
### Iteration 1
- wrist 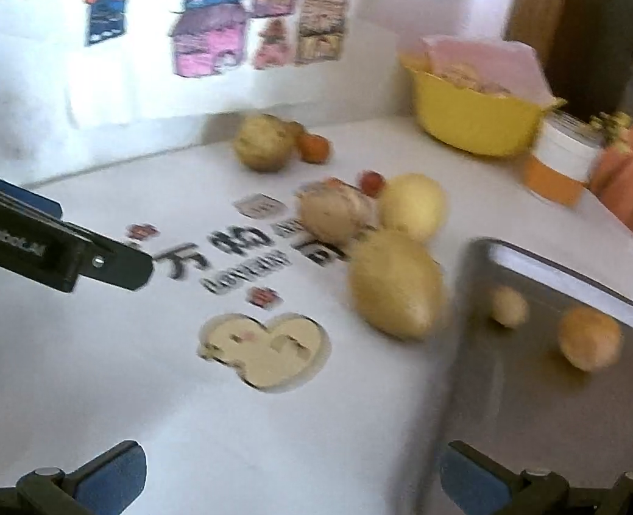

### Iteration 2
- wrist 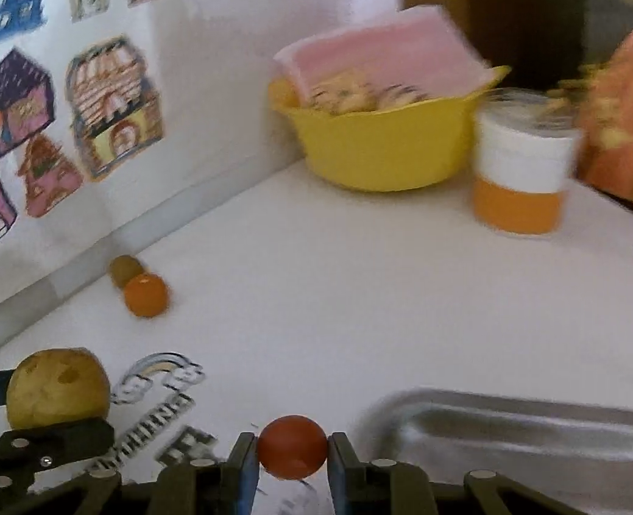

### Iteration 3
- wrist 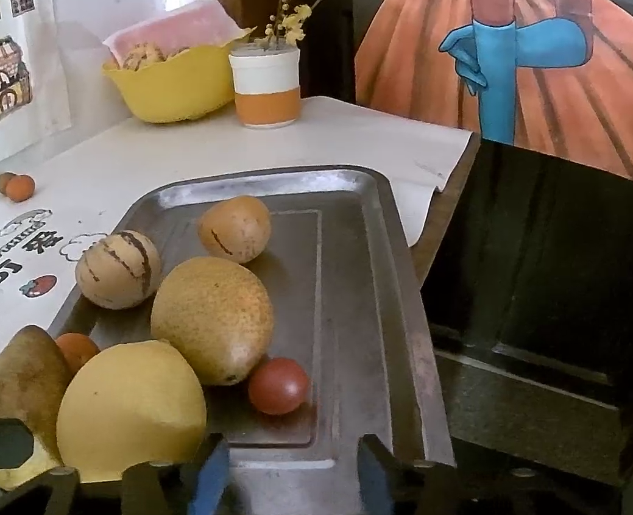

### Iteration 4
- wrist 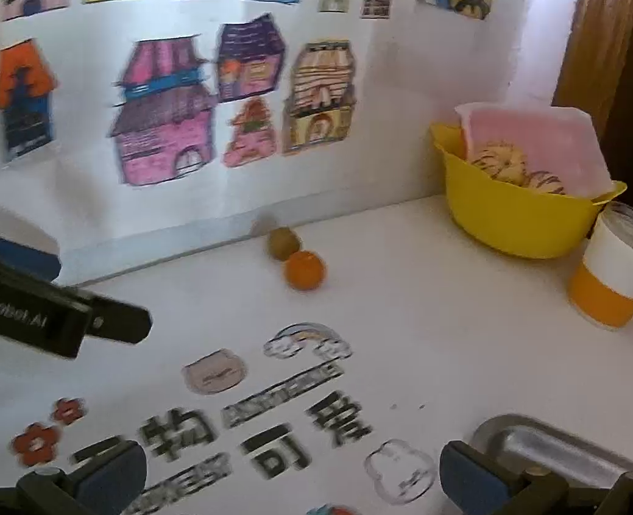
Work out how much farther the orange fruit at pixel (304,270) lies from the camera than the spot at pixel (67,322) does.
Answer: I'd say 21.2 centimeters.
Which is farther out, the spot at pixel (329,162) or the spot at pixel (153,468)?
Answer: The spot at pixel (329,162) lies farther out.
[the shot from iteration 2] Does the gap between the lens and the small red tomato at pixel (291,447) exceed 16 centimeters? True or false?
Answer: False
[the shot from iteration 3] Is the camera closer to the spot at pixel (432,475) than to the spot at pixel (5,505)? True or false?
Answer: False
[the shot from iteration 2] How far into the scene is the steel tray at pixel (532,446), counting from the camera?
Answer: That's 19.8 centimeters.
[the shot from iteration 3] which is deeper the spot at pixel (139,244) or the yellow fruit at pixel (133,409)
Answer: The spot at pixel (139,244) is farther.
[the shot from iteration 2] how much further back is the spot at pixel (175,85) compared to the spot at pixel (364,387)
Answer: 11.5 centimeters more distance.
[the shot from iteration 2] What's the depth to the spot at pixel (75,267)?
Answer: About 33.9 centimeters.
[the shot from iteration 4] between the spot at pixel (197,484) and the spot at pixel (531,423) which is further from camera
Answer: The spot at pixel (531,423) is farther.
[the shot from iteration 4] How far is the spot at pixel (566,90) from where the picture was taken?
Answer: The spot at pixel (566,90) sits about 48.8 centimeters away.
